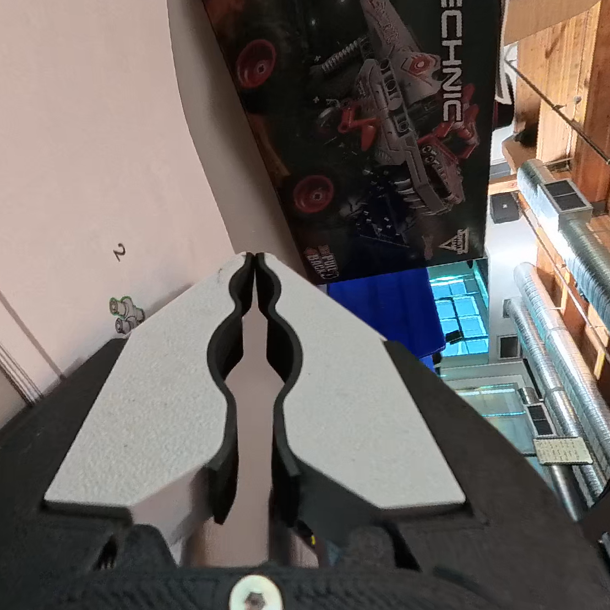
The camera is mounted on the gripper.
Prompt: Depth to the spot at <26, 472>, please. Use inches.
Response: ~2.5 in.

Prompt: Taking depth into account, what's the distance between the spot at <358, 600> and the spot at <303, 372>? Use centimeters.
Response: ~4.1 cm.

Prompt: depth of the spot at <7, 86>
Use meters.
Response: ~0.080 m.

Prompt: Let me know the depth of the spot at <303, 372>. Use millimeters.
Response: ~87 mm.

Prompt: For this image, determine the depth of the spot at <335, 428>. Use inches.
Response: ~3.0 in.

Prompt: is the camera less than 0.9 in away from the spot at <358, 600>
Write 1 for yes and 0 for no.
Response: 0

